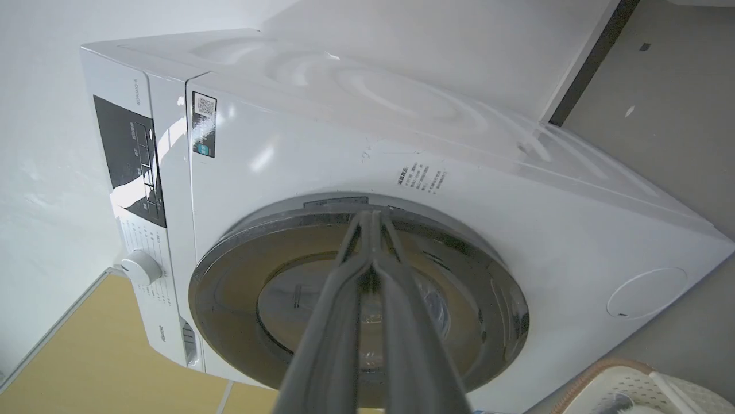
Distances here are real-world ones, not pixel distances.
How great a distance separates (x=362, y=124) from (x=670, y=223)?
0.40 m

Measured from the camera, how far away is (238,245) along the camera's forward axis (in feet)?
1.05

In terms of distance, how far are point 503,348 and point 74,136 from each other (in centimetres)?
123.4

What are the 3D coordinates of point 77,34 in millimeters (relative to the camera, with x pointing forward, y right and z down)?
(683, -746, -436)

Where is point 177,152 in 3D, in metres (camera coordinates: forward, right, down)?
(0.307, -0.208, -0.056)

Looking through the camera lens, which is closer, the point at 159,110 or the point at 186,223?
the point at 159,110

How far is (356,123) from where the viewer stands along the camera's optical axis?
0.944ft

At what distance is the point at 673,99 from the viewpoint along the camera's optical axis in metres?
0.49

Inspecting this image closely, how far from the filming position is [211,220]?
35.6cm

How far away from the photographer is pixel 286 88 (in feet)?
1.06

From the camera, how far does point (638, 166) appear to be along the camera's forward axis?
0.53m

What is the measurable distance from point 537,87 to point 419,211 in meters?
0.65

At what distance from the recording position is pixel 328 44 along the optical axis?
69.4cm

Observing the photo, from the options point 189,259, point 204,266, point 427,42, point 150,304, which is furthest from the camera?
point 427,42

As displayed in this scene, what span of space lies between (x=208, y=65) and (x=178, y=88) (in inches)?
2.66

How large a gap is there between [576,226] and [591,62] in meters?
0.59

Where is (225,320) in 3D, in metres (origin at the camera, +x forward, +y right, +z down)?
(0.420, -0.212, 0.176)

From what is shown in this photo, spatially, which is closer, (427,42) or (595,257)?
(595,257)

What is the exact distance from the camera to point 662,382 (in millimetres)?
285

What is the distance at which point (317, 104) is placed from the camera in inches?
12.09

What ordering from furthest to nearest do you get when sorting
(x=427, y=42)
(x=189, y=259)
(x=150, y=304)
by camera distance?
(x=427, y=42)
(x=150, y=304)
(x=189, y=259)

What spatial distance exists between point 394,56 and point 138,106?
57.9 centimetres

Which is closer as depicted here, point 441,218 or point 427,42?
point 441,218
